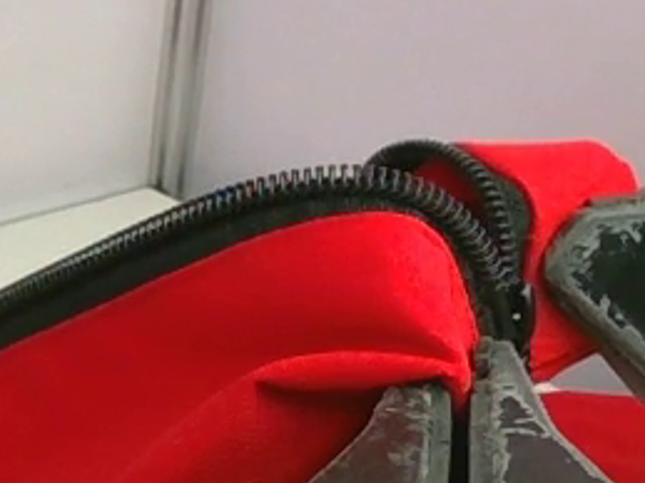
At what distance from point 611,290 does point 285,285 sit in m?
0.061

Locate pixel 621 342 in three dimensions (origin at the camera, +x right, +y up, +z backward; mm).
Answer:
(49, -16, -168)

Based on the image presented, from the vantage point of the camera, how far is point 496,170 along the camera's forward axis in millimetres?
164

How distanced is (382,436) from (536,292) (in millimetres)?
61

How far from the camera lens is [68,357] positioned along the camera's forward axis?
5.75 inches

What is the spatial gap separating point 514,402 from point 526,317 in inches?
1.64

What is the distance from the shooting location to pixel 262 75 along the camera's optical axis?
99.0 centimetres

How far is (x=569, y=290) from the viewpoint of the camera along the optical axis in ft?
0.535

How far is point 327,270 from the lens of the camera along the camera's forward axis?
0.131 metres

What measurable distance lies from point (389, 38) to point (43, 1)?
0.279 m

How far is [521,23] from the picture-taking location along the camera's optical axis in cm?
81.9

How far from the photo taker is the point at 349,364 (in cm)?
12.4

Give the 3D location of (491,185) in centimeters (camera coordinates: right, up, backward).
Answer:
(2.5, 0.8, -15.7)

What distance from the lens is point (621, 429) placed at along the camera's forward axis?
2.325 feet

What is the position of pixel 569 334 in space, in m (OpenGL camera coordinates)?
(0.040, -0.015, -0.169)

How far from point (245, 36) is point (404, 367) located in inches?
35.17

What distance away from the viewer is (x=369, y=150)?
0.934 m
